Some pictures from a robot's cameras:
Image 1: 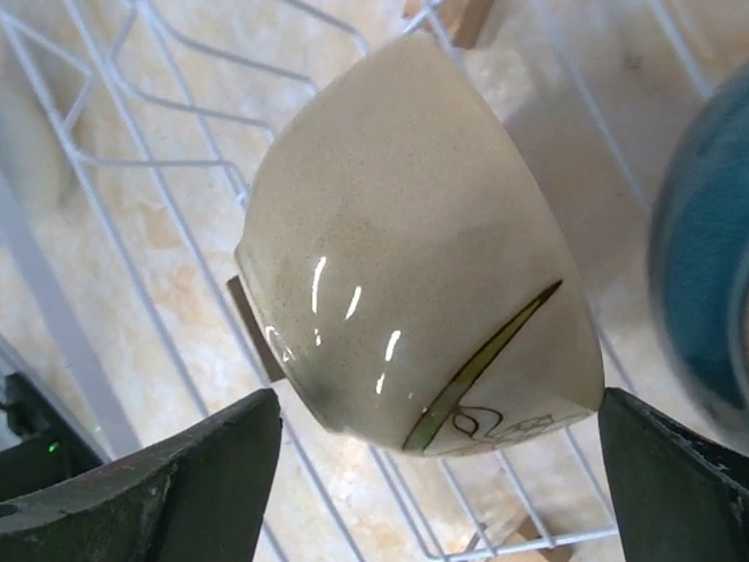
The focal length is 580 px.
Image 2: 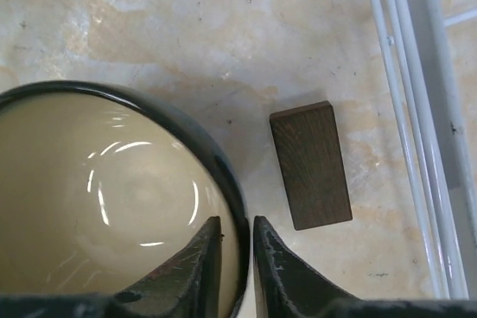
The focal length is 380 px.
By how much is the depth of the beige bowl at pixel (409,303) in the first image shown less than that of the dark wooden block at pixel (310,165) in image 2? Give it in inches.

2.6 inches.

